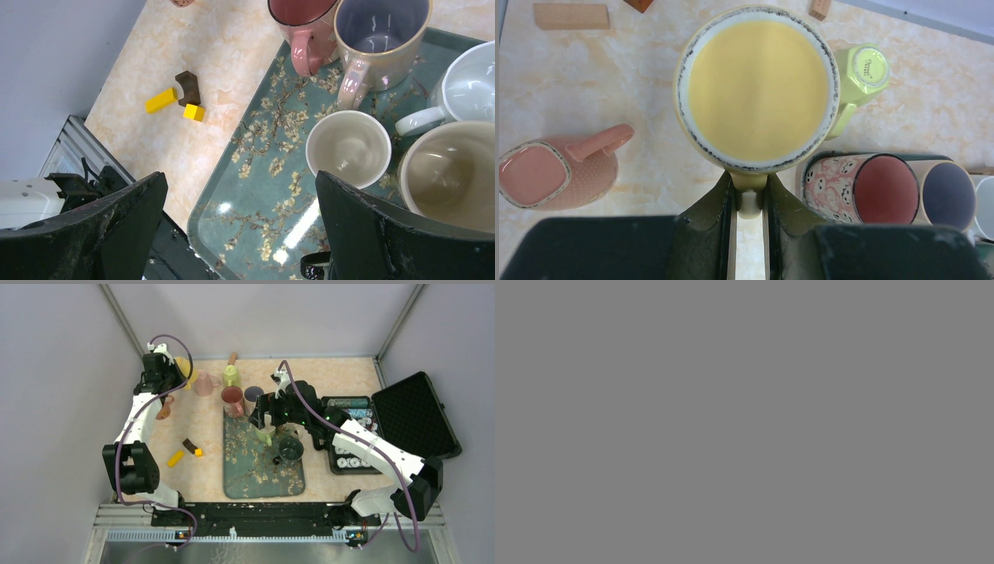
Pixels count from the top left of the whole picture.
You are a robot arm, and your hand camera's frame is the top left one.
Does aligning the hand with the cream cup near (x=348, y=149) involve moving right? yes
Question for the scene: gripper goes 2 inches ahead in its facing direction — is the cream cup near (x=348, y=149) still beyond it? yes
